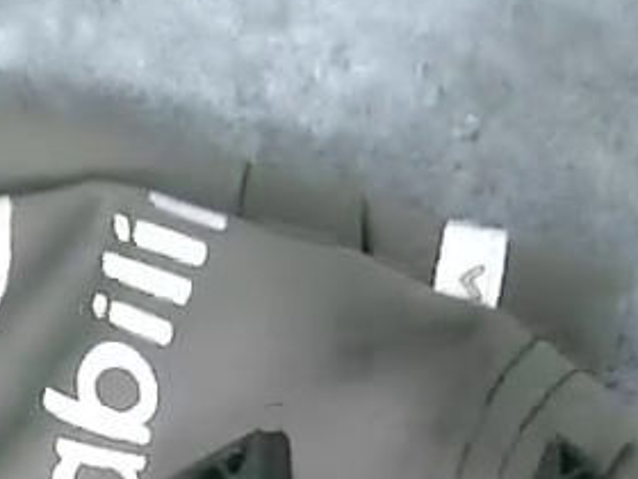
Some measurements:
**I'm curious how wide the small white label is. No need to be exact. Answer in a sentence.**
The width of the small white label is 1 cm.

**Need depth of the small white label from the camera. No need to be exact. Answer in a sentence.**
The z-distance from the camera to the small white label is 16 cm.

